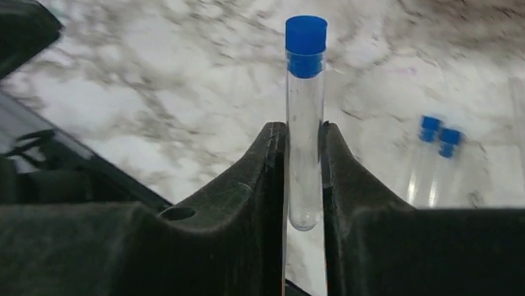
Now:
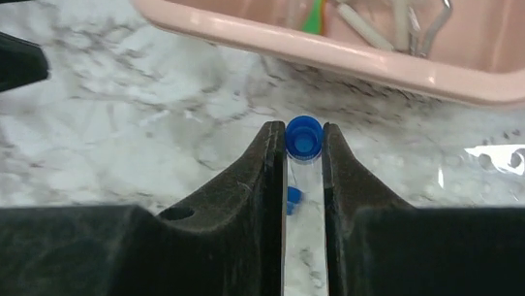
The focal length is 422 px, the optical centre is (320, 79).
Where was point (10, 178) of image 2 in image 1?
[175, 145]
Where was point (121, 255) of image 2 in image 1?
on the gripper
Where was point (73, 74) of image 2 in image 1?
[211, 43]
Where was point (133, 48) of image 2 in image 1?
[262, 8]
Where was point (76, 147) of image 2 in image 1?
[225, 111]
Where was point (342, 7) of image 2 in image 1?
out of view
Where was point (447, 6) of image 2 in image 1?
out of view
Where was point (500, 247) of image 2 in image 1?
on the gripper
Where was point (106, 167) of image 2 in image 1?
[255, 127]
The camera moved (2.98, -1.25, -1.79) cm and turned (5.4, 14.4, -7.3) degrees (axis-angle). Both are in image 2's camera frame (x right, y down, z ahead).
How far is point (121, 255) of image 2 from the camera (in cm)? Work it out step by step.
Same point in image 1: it moves with the camera, so can't triangulate
Estimated depth ≈ 3.2 cm
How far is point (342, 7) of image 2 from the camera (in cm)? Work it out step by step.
Same point in image 1: out of view, so can't triangulate
Estimated depth ≈ 32.6 cm
